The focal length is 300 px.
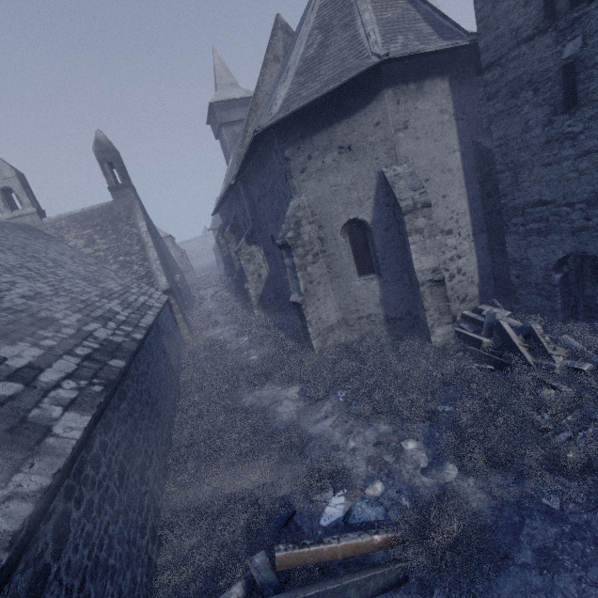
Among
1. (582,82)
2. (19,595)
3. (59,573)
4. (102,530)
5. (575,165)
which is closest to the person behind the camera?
(19,595)

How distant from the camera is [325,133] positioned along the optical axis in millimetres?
8430

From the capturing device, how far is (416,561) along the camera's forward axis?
142 inches

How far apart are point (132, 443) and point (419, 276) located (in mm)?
7119

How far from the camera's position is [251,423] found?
704 centimetres

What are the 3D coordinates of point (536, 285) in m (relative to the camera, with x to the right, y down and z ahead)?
(6.25, -0.36, 7.93)

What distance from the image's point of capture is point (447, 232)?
861cm

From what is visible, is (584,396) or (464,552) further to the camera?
(584,396)

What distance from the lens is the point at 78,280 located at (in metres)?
10.6

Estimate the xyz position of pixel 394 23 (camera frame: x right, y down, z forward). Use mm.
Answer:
(2433, -7046, 7708)

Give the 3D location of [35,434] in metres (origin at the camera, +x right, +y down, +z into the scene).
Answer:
(-2.95, 1.52, 3.36)

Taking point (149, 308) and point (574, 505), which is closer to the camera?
point (574, 505)

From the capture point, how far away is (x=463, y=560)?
3.41 m

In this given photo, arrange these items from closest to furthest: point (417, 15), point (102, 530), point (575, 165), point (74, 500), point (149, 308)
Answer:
point (74, 500) → point (102, 530) → point (575, 165) → point (417, 15) → point (149, 308)

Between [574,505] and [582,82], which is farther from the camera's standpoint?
[582,82]

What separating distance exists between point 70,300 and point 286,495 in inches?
295

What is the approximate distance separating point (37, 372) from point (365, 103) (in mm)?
8854

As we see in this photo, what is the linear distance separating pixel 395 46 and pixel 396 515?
32.0 ft

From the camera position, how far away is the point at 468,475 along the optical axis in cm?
468

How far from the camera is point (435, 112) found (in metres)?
7.92

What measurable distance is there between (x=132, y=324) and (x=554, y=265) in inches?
437

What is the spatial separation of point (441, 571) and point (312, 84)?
10314 mm

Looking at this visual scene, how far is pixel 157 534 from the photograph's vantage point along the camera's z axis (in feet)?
16.3
